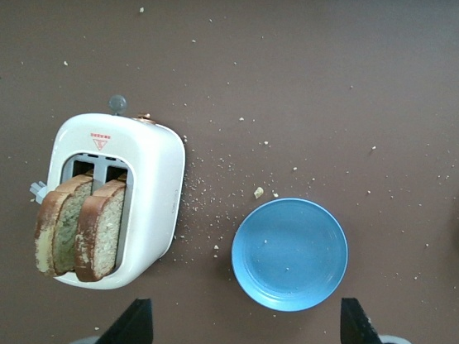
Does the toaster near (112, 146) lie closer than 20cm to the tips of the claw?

No

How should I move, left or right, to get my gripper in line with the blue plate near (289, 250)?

Right

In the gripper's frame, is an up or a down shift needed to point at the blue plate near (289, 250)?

Down

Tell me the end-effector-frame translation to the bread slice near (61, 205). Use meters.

Left 0.204m, up 0.025m, forward 0.168m

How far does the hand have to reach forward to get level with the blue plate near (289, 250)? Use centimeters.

39.0cm

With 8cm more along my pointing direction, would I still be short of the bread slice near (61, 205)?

Yes

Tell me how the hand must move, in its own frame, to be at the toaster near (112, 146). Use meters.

Left 0.177m, up 0.087m, forward 0.229m

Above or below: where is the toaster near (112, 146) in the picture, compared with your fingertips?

Above

